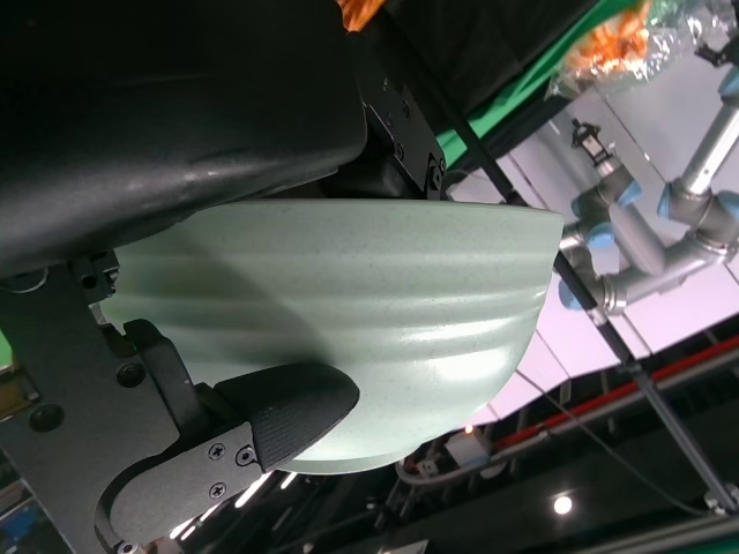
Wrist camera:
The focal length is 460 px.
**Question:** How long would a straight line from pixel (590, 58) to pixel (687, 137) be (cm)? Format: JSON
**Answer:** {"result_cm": 95.7}

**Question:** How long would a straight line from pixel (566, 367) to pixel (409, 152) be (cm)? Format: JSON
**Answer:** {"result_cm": 202.1}

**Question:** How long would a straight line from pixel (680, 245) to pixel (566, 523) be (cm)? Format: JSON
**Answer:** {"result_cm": 268.0}

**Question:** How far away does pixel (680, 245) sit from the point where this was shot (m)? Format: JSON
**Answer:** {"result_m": 1.374}

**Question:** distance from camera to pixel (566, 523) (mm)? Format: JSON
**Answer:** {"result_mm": 3237}

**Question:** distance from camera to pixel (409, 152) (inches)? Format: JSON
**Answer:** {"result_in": 4.5}

